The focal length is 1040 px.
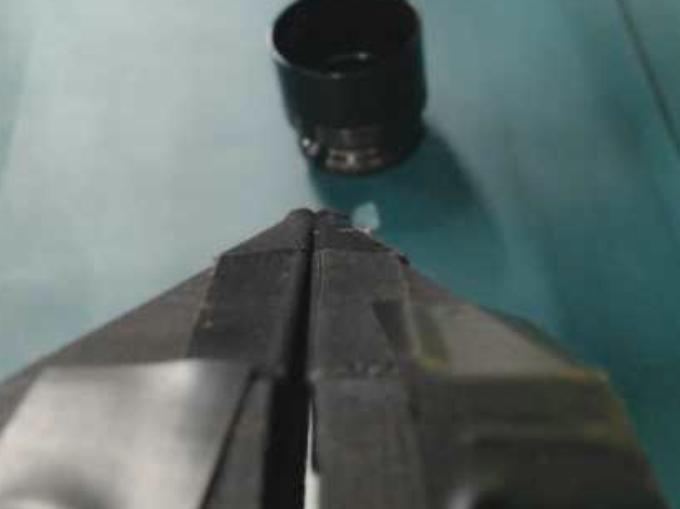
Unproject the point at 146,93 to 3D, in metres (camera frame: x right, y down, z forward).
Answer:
(-0.107, -0.089, 0.574)

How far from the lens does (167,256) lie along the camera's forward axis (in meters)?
0.486

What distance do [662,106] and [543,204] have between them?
0.091 metres

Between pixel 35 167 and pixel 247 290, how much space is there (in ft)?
1.564

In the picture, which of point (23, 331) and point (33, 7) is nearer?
point (23, 331)

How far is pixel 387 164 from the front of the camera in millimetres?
505

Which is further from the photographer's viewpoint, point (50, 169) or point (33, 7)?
point (33, 7)

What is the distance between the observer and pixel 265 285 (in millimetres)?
94

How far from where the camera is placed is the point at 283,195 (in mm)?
503

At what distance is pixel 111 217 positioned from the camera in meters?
0.510

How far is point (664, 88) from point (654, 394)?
0.626 feet

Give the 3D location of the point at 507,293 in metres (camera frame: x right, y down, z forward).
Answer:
(0.072, 0.017, 0.444)

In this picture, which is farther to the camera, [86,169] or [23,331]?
[86,169]

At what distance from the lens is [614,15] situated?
56.7 cm

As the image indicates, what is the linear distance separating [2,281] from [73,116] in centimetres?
11.9

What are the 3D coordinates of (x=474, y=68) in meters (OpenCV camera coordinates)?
(0.071, -0.099, 0.551)

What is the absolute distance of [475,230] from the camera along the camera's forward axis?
47.1cm

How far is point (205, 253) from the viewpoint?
48.5 centimetres

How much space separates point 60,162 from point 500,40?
245 millimetres

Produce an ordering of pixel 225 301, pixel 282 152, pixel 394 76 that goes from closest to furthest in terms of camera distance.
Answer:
pixel 225 301 < pixel 394 76 < pixel 282 152

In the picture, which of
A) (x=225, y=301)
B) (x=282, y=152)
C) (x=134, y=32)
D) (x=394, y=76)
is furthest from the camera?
(x=134, y=32)

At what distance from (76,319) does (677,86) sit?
1.037 feet

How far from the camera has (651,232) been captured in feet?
1.500
